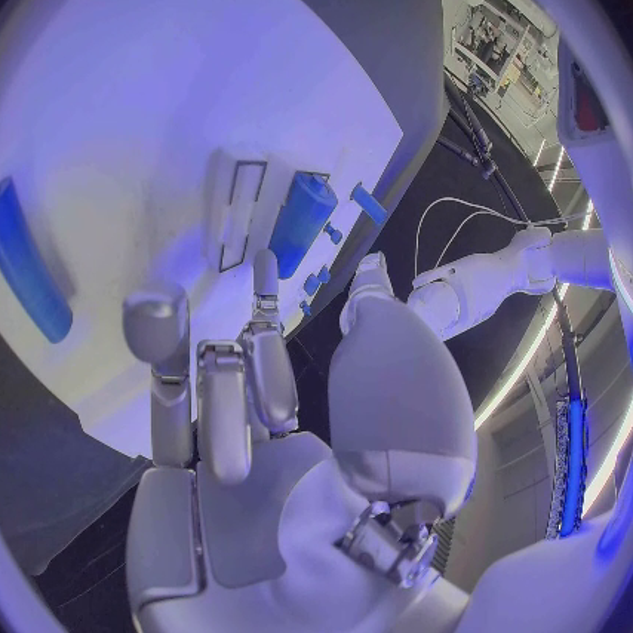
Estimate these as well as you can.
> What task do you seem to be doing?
Handling blue parts on a white table
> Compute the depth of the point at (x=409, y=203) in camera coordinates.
63 centimetres.
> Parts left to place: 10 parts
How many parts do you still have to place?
I still have 10 parts to place.
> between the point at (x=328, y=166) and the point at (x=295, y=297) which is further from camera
The point at (x=295, y=297).
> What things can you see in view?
Robot hand, white table, blue parts, dark-outlined white piece, robot arm, cables, light strips
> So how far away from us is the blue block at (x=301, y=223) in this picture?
11 centimetres.
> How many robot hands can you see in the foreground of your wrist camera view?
One
